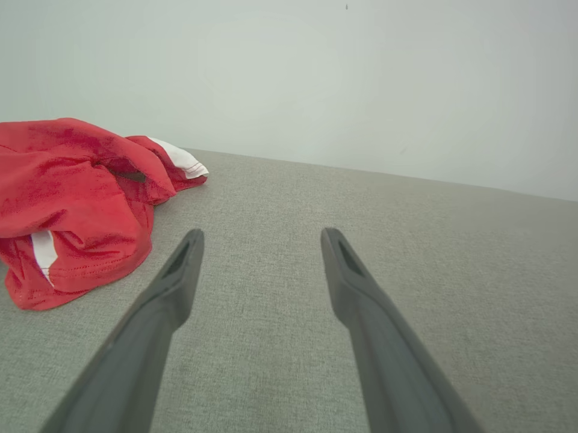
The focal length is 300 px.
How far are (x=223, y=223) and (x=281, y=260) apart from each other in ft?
0.26

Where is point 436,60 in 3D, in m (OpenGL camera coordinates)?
(0.284, 0.302, -0.596)

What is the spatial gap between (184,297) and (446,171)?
74.5 centimetres

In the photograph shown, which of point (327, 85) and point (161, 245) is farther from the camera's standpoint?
point (327, 85)

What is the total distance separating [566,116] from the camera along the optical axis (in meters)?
0.64

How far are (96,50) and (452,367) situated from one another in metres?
0.78

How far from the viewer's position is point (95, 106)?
62.8 centimetres

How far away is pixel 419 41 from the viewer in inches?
22.84

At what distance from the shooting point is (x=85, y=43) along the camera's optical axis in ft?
1.85

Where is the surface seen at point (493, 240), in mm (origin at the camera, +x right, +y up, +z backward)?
(239, -29, -360)

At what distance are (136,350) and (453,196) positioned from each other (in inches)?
19.41

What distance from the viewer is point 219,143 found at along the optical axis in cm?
67.2

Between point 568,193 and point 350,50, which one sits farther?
point 568,193

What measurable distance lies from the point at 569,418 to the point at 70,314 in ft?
1.22

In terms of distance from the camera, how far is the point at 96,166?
0.886 feet

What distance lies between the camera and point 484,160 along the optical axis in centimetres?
69.2

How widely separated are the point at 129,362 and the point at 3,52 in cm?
87.3

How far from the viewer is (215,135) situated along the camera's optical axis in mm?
663

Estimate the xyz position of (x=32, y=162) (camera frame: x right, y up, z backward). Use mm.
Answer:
(-227, 49, -234)

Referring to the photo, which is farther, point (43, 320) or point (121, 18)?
point (121, 18)

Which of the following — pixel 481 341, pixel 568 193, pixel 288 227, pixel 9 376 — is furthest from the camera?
pixel 568 193

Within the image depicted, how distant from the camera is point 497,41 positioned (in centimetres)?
58.0

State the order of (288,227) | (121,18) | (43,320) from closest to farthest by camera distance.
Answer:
(43,320), (288,227), (121,18)
